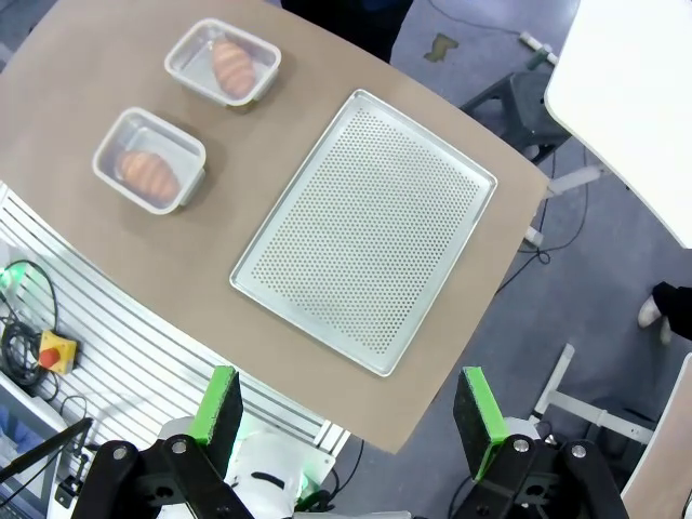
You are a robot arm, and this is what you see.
Which is at a greater distance from the camera, the perforated metal tray near <368, 227> or pixel <617, 337>? Reply in plain English.
Pixel <617, 337> sits farther back.
What's the range from the camera to pixel <61, 57>? Reply in plain English.
It's roughly 59.7 cm from the lens.
What distance separates pixel <663, 391> from the camera? Reply in plain English.
Depth: 167.4 cm.
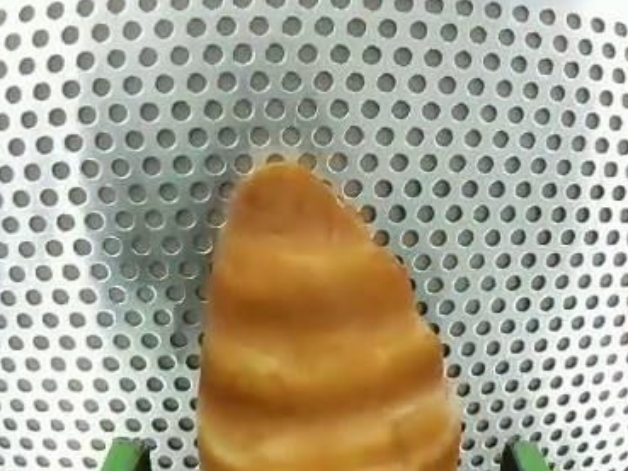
What's the range from the camera to pixel <404, 230>? Reply in plain English.
It's roughly 16.6 cm from the lens.
What distance separates the perforated tray near <34, 201> from the camera? Reply in plain English.
Depth: 15.3 cm.
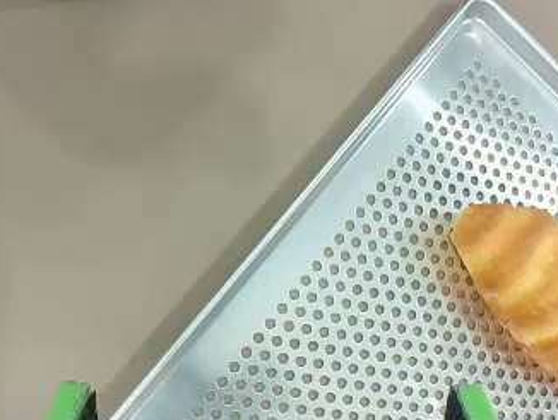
What's the range from the camera to pixel <459, 232>? Reply in plain English.
It's roughly 27.1 cm from the lens.
What distance separates the tray near <331, 295> from the camera? Reply in plain English.
Depth: 27.3 cm.
